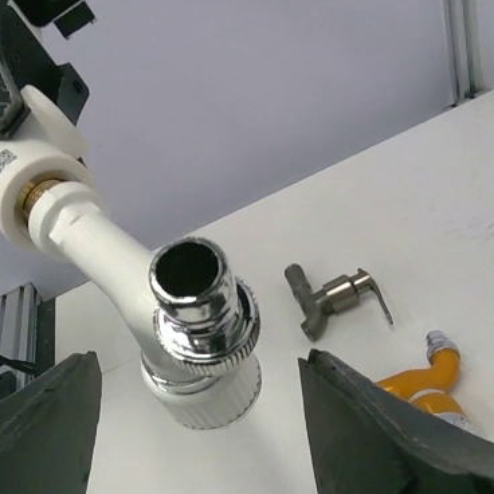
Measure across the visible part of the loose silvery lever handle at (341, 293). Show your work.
True size ≈ 7.4 cm
Endpoints: (298, 303), (378, 285)
Size in the image = sqrt((378 - 298)^2 + (303 - 285)^2) = 82 px
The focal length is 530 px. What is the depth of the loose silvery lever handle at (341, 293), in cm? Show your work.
Distance = focal length * true size / size in the image = 530 * 7.4 / 82 = 47.8 cm
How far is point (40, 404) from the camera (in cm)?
10.1
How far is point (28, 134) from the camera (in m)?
0.19
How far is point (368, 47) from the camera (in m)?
0.73
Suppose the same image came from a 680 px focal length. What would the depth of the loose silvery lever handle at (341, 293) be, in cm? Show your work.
Distance = focal length * true size / size in the image = 680 * 7.4 / 82 = 61.4 cm
